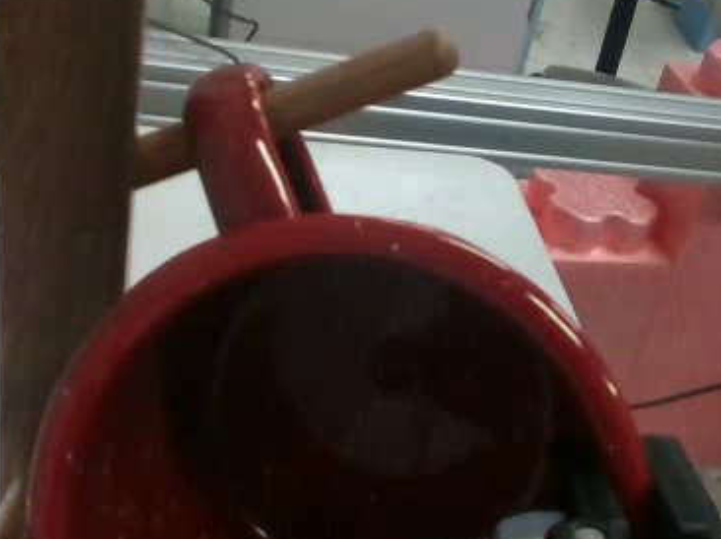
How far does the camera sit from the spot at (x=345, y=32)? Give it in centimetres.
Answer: 115.5
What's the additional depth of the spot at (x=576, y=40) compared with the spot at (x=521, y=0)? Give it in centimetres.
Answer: 126.5
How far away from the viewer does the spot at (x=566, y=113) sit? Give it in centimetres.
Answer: 99.8
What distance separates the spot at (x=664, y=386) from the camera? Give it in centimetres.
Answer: 131.8
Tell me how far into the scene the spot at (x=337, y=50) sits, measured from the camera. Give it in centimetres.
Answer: 116.3
